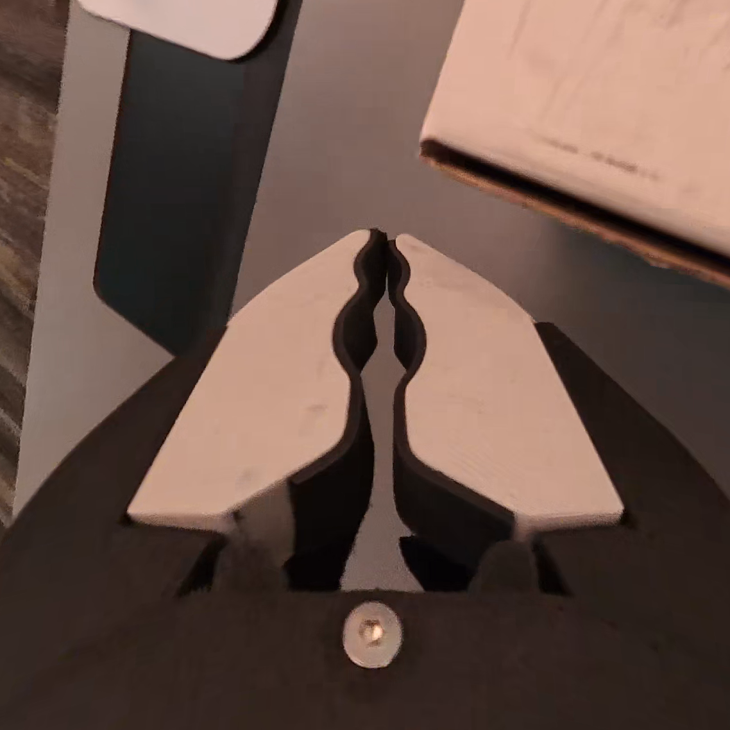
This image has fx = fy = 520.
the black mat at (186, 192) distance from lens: 271 mm.
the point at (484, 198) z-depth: 185 mm.
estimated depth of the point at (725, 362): 159 mm.
